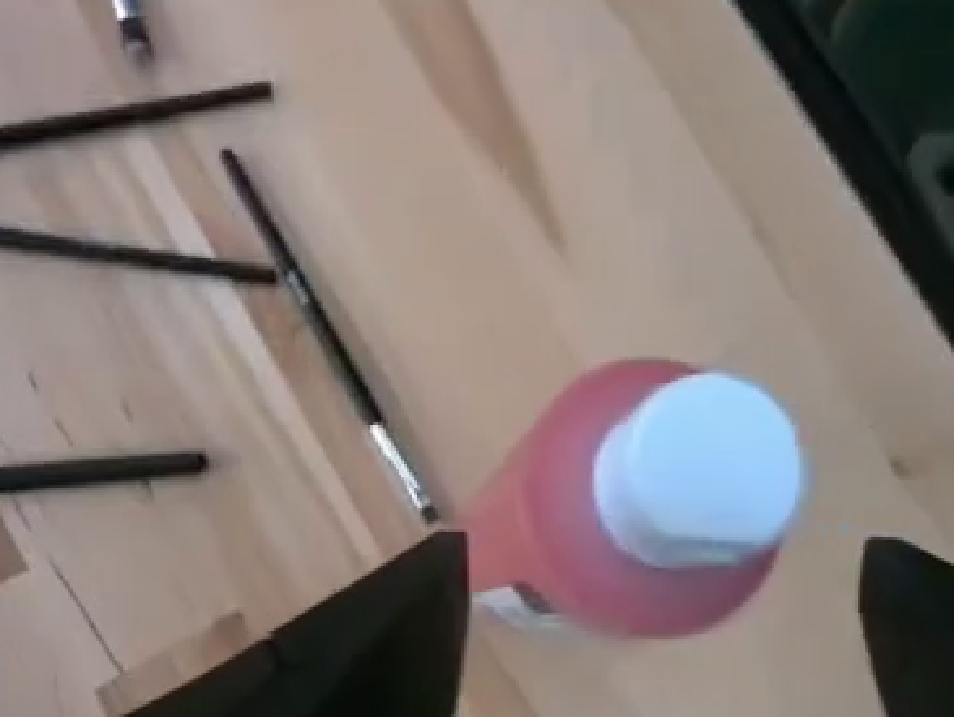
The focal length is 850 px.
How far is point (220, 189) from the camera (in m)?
0.275
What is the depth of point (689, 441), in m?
0.122
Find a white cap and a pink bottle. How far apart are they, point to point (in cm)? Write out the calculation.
White cap: at (699, 470), depth: about 12.1 cm
Pink bottle: at (629, 514), depth: about 12.7 cm
Offset across the image: about 1.2 cm
Depth offset = 12.7 - 12.1 = 0.6 cm
Total distance = sqrt(offset across the image^2 + depth offset^2) = sqrt(1.2^2 + 0.6^2) = 1.3 cm
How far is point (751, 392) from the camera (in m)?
0.124
